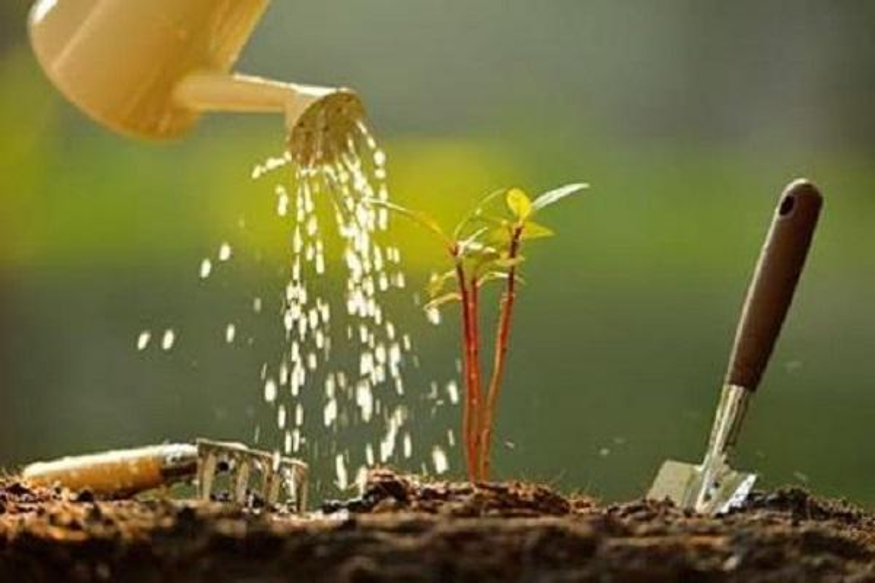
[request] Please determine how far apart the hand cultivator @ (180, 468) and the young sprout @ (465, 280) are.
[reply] 0.24 meters.
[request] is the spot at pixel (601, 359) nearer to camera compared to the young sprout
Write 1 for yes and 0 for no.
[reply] 0
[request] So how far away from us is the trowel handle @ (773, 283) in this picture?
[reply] 1.58 meters.
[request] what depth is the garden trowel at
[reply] 1.57 meters.
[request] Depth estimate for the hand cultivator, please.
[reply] 1.61 meters.
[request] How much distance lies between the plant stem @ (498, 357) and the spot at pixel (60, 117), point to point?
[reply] 0.82 meters.
